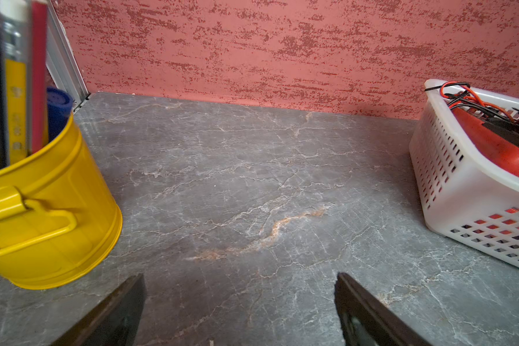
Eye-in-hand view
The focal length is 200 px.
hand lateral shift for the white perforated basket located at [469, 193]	8.8 inches to the right
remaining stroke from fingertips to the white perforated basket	3.9 inches
